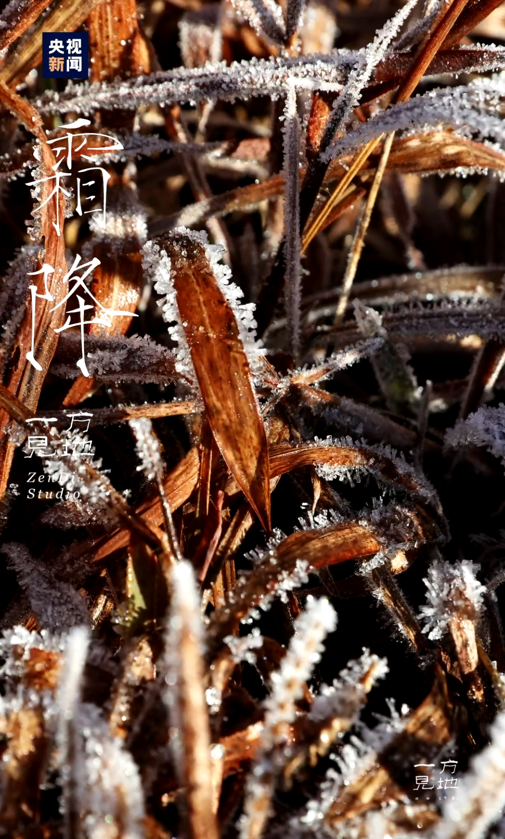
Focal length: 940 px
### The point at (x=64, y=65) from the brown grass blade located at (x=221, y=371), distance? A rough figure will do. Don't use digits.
seven centimetres

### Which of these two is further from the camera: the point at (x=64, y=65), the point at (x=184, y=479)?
the point at (x=64, y=65)

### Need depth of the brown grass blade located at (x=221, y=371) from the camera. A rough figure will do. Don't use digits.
fifteen centimetres

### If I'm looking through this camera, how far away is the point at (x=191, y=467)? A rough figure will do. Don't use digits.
fifteen centimetres

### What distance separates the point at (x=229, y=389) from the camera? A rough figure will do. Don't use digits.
fifteen centimetres

